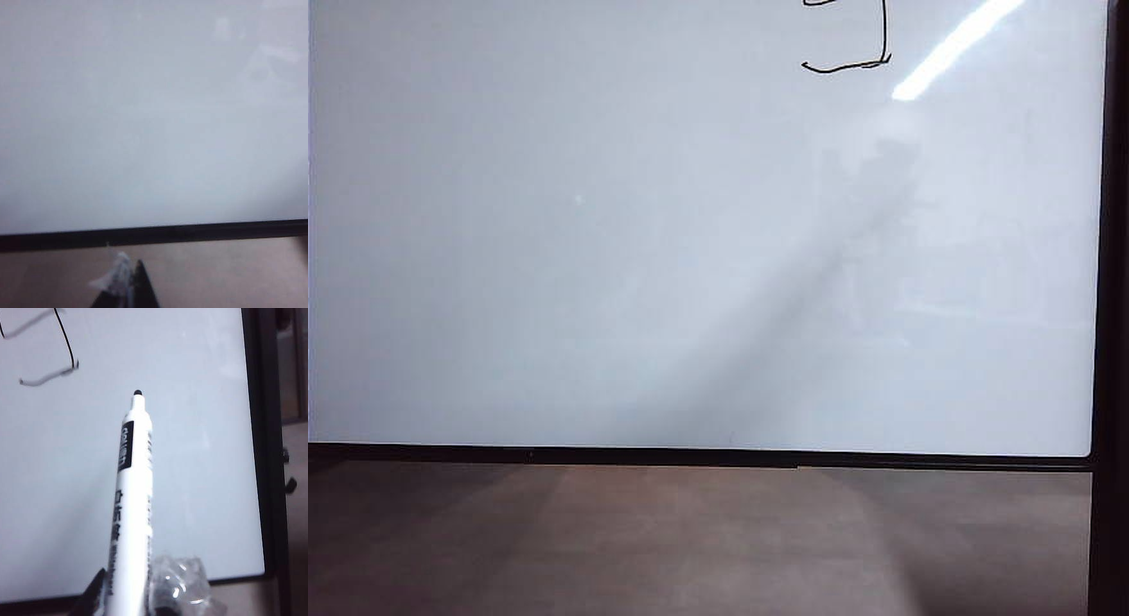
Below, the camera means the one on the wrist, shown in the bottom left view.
1. What's the z-distance of the white marker pen at (133, 501) from the camera in meters? A rough figure will do. Answer in JSON.
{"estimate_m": 0.11}
2. Quick one: depth of pixel (45, 319) in meters? A rough figure will do. Answer in JSON.
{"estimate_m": 0.38}
3. camera to pixel (220, 420) distance pls
Answer in meters. A rough figure will do. Answer in JSON.
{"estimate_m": 0.42}
4. Would pixel (165, 449) be farther from the viewpoint than pixel (129, 552)? Answer in JSON.
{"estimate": true}
5. Estimate the distance from the camera to pixel (291, 464). Answer in meters. A rough figure will do. Answer in JSON.
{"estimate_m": 2.29}
